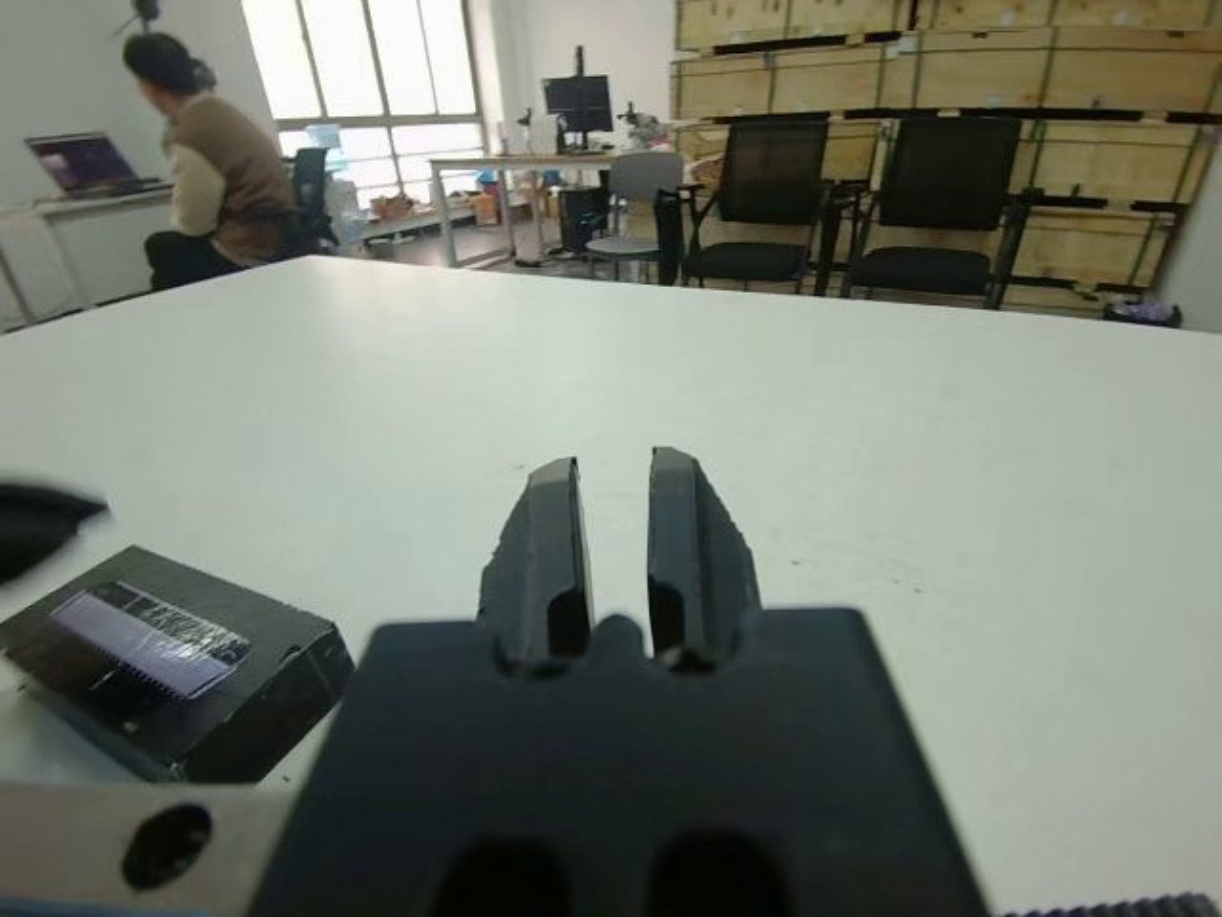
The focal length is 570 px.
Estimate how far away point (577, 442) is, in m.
0.33
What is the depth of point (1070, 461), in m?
0.28
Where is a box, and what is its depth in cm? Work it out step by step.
Location: (193, 677)
Edges: (129, 768), (204, 573)
Span in pixels = √((204 - 129)² + (768 - 573)²) = 209 px
Real span ≈ 6.5 cm
Distance = focal length × real span / span in pixels = 570 × 6.5 / 209 = 17.7 cm
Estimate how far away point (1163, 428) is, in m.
0.31
